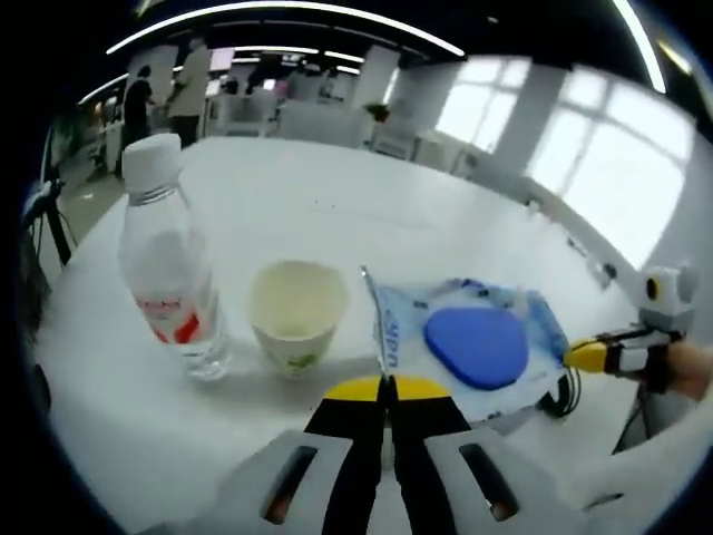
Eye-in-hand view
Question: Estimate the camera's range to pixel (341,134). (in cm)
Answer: It's 111.0 centimetres away.

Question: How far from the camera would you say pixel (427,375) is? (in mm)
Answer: 136 millimetres from the camera.

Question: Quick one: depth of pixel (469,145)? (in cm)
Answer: I'd say 300.7 centimetres.

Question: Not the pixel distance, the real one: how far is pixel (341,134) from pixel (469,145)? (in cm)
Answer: Roughly 272.3 centimetres.

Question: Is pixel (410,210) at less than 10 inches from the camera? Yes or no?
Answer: no

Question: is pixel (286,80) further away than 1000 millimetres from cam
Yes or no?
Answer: yes

